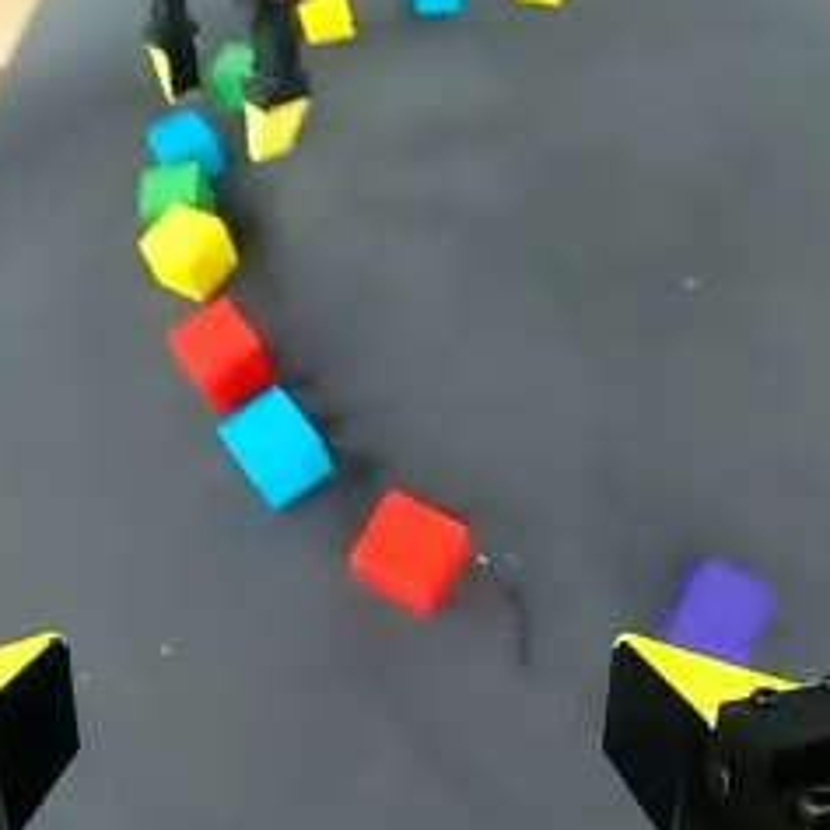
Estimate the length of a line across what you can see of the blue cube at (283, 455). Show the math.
Real size ≈ 4.1 cm
Opposite edges: (248, 408), (311, 492)
Apparent size = √((311 − 248)² + (492 − 408)²) = 105 px
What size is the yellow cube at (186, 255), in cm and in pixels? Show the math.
Real size ≈ 4.2 cm
Opposite edges: (160, 282), (222, 220)
Apparent size = √((222 − 160)² + (282 − 220)²) = 88 px
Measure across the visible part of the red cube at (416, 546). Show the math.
Real size ≈ 3.4 cm
Opposite edges: (392, 597), (435, 509)
Apparent size = √((435 − 392)² + (597 − 509)²) = 98 px
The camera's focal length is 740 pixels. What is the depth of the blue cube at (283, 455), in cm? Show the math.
Depth = focal length × real size ÷ apparent size = 740 × 4.1 ÷ 105 = 28.9 cm
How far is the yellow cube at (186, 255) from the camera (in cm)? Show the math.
Depth = focal length × real size ÷ apparent size = 740 × 4.2 ÷ 88 = 35.3 cm
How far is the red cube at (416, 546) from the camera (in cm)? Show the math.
Depth = focal length × real size ÷ apparent size = 740 × 3.4 ÷ 98 = 25.7 cm
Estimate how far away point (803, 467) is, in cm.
26.9
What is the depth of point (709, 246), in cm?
33.1
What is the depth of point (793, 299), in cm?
30.9
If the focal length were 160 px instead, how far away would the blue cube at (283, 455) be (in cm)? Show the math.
Depth = focal length × real size ÷ apparent size = 160 × 4.1 ÷ 105 = 6.2 cm
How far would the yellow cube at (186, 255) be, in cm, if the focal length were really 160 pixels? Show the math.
Depth = focal length × real size ÷ apparent size = 160 × 4.2 ÷ 88 = 7.6 cm
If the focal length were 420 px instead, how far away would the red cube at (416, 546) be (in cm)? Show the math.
Depth = focal length × real size ÷ apparent size = 420 × 3.4 ÷ 98 = 14.6 cm
